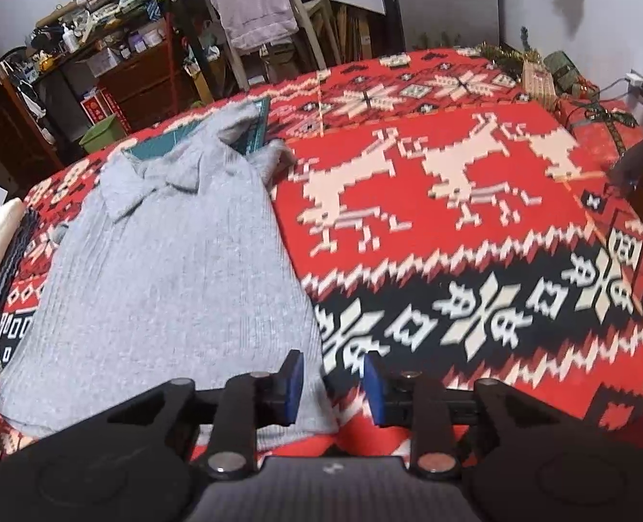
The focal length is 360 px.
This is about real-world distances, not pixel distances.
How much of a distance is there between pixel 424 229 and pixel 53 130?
2.539 m

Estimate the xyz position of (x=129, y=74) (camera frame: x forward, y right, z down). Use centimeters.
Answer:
(158.6, -108.4, -105.0)

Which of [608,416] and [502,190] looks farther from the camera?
[502,190]

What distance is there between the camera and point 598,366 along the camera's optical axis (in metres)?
0.160

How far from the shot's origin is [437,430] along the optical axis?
0.212ft

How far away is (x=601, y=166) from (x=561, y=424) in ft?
2.999

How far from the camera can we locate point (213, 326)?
0.838 ft

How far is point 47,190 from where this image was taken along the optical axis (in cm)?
58.2

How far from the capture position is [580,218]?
0.229 m

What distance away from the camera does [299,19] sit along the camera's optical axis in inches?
43.46

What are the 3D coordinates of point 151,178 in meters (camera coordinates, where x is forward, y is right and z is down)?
(0.424, -0.225, -0.110)

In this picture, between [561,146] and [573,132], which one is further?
[573,132]

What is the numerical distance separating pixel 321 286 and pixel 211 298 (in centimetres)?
9.0

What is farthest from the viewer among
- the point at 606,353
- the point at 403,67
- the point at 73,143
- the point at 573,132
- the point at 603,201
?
the point at 73,143

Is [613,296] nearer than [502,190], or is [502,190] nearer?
[613,296]

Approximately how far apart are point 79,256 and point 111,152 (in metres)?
0.314

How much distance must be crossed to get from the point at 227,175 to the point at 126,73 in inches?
72.00

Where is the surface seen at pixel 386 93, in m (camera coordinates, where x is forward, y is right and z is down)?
(0.428, 0.084, -0.223)

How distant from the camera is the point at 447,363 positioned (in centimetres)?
19.8

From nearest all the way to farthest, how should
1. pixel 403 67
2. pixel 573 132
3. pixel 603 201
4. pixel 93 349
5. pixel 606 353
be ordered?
pixel 606 353
pixel 603 201
pixel 93 349
pixel 403 67
pixel 573 132

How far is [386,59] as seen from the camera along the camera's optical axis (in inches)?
19.95

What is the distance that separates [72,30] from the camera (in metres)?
1.360

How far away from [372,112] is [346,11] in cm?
143.8
